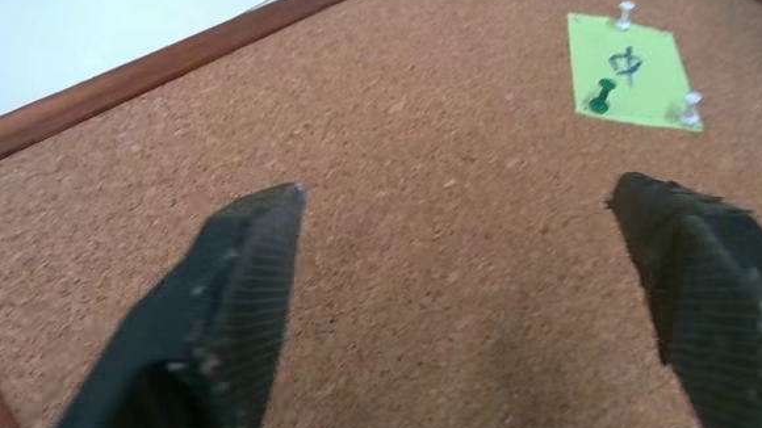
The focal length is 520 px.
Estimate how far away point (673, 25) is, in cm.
26.0
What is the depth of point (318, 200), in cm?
16.7
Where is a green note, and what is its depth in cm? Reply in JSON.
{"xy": [637, 58], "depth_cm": 23.5}
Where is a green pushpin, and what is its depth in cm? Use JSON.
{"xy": [599, 105], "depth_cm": 20.6}
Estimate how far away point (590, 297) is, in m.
0.151
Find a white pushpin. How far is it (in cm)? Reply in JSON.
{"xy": [626, 7], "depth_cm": 24.3}
